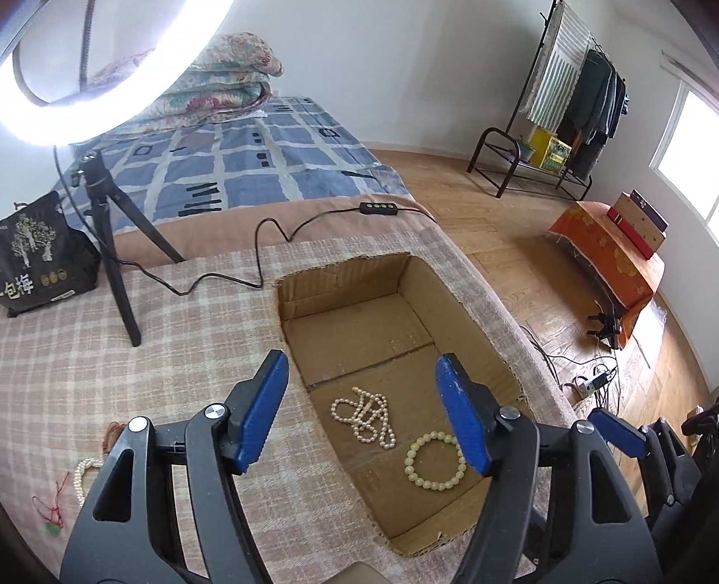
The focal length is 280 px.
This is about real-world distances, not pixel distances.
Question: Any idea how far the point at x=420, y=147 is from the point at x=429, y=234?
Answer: 60.4 in

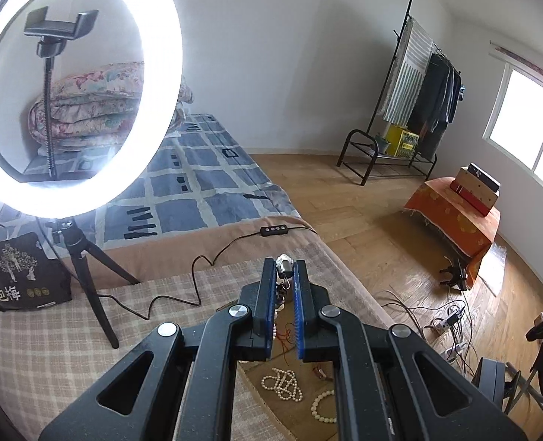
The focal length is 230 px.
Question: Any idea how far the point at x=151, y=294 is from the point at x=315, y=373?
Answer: 11.7 in

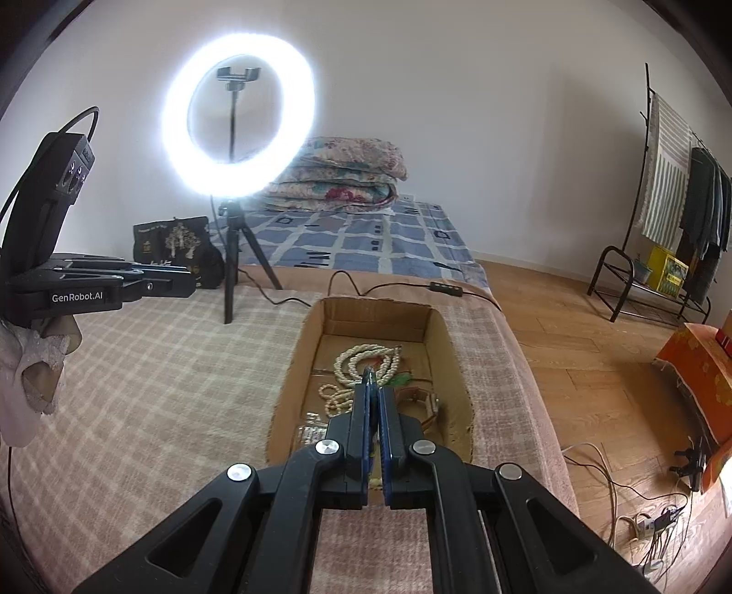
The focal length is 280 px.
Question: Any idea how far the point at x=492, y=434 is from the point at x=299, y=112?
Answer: 18.2 in

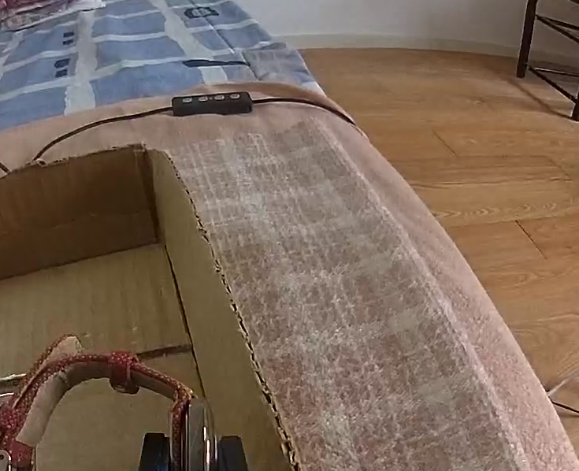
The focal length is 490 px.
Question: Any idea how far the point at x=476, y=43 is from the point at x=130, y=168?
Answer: 72.2 in

